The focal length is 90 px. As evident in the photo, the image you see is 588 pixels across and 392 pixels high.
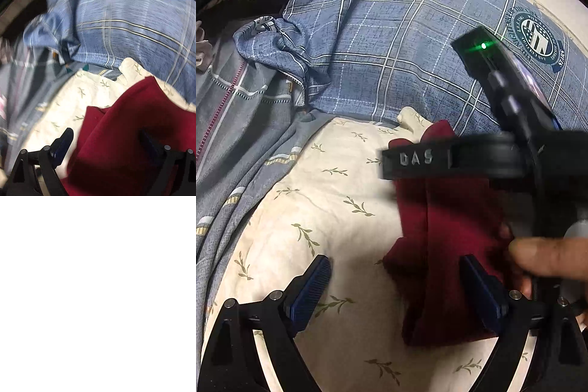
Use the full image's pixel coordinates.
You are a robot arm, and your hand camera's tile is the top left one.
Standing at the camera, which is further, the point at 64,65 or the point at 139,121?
the point at 64,65

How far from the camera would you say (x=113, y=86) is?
16.7 centimetres

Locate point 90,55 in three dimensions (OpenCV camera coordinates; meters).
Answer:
(-0.021, -0.115, 0.232)

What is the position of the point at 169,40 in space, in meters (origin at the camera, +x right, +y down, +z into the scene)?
(0.108, -0.093, 0.090)

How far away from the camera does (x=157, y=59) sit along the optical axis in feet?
0.407

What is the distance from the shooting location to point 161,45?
0.103 meters

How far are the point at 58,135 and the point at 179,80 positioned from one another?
226 mm

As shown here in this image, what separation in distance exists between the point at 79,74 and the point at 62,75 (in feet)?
0.152

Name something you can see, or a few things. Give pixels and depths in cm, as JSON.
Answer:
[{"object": "red garment", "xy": [133, 143], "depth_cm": 8.7}]

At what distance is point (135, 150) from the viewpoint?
82 millimetres

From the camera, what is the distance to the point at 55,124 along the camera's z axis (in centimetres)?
14.6

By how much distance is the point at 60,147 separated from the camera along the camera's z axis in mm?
72

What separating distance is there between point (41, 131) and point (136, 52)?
0.229m

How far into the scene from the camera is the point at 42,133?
140mm

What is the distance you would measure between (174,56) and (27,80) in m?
0.323

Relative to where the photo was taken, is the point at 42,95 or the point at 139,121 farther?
the point at 42,95

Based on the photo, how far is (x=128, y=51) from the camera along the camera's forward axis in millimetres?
153
